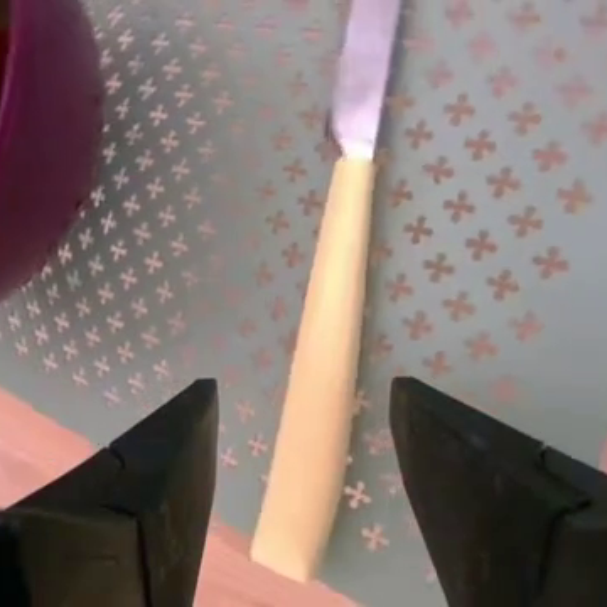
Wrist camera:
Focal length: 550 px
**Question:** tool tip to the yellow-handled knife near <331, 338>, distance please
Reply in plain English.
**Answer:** Around 3.6 centimeters, I'd say.

